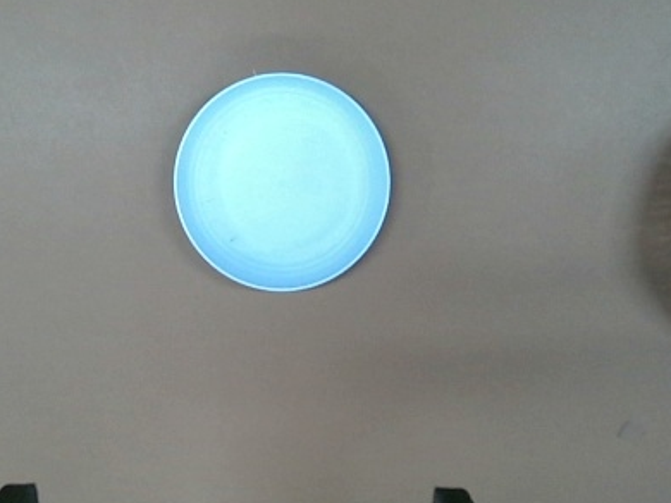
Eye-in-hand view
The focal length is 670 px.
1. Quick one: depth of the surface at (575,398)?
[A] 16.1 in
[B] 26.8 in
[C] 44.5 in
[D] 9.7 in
[B] 26.8 in
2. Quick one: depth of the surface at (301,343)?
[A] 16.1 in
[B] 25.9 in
[B] 25.9 in
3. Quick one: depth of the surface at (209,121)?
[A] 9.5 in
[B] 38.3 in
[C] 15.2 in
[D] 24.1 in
[D] 24.1 in
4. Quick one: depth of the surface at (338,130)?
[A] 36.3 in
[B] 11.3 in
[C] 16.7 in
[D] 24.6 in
[D] 24.6 in
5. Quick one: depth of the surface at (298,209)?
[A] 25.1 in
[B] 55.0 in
[A] 25.1 in
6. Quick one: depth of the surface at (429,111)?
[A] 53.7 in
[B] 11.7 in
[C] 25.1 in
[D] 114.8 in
[C] 25.1 in
